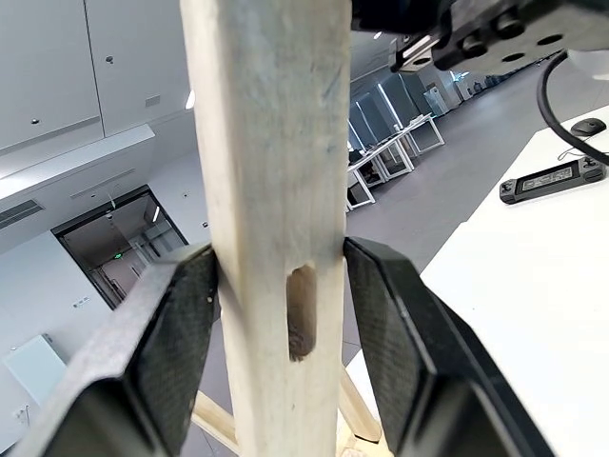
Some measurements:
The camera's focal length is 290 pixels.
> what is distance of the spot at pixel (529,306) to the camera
485 mm
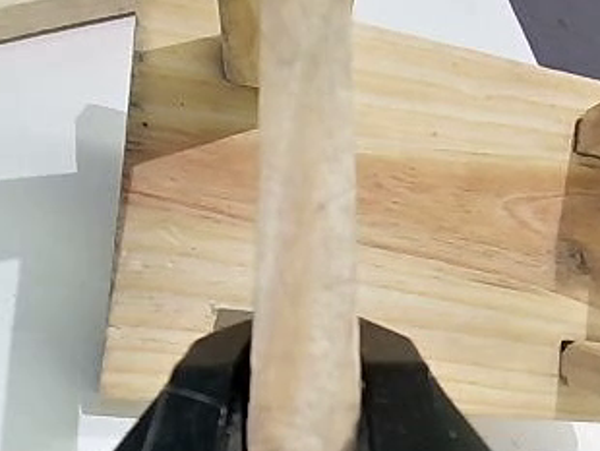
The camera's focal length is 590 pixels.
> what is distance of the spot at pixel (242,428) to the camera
65 mm
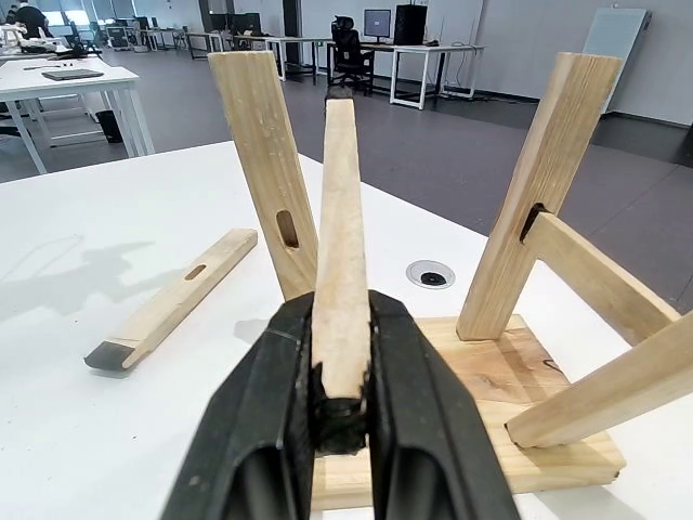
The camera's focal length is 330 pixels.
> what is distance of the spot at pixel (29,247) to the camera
433 mm
